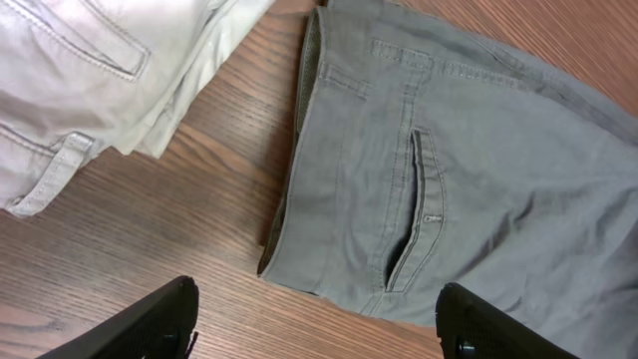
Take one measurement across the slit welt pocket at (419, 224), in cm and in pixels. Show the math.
Actual size ≈ 12.2 cm
Edge pixels: (410, 281), (433, 142)
Apparent size = √((433 - 410)² + (281 - 142)²) = 141 px
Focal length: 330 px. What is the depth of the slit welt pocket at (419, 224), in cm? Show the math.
Distance from the camera = focal length × actual size / apparent size = 330 × 12.2 / 141 = 28.6 cm
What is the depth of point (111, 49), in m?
0.168
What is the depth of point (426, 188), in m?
0.273
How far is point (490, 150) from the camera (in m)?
0.299
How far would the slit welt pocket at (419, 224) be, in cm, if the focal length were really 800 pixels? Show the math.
Distance from the camera = focal length × actual size / apparent size = 800 × 12.2 / 141 = 69.2 cm
